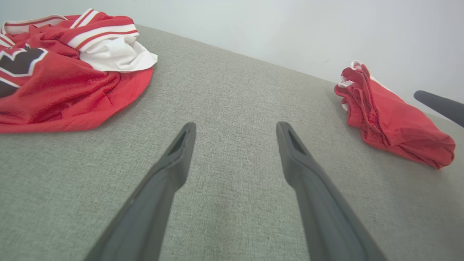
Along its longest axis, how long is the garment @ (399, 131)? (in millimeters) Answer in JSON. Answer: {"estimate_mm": 192}
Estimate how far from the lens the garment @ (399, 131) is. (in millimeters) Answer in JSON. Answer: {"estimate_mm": 263}
